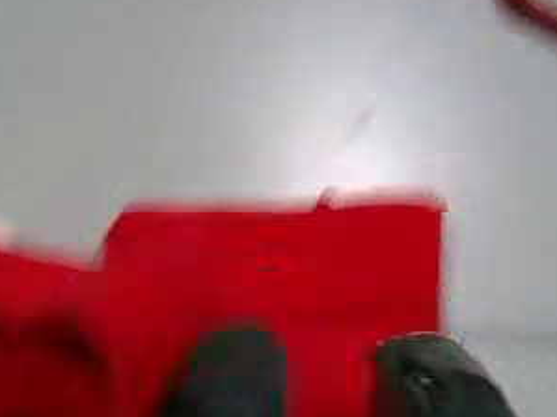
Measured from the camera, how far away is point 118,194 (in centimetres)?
29.7

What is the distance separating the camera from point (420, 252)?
0.26m

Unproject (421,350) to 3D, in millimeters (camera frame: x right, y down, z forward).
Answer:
(16, 16, 82)

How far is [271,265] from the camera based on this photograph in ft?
0.86

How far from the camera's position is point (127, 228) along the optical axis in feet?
0.93

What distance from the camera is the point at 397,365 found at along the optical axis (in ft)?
0.27

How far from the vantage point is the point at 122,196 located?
29.6 centimetres

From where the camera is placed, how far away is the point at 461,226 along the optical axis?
276mm

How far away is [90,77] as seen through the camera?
351 mm

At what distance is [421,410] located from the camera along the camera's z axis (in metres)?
0.07
